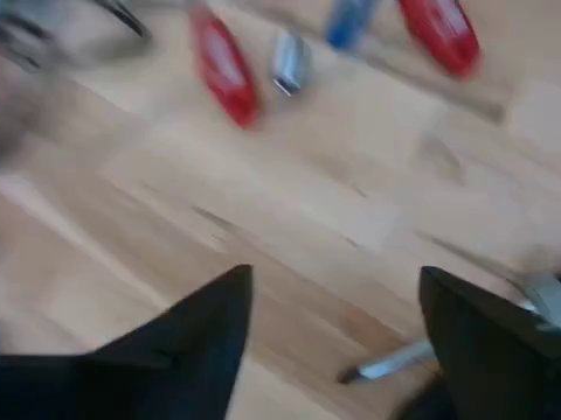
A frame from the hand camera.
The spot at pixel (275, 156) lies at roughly 0.216 m from the camera.
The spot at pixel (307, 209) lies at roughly 0.207 m from the camera.
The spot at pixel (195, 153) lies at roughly 0.229 m from the camera.
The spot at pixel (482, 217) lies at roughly 0.185 m from the camera.
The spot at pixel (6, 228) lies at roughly 0.255 m from the camera.
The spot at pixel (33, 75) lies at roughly 0.268 m from the camera.
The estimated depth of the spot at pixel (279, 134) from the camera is 0.218 m.
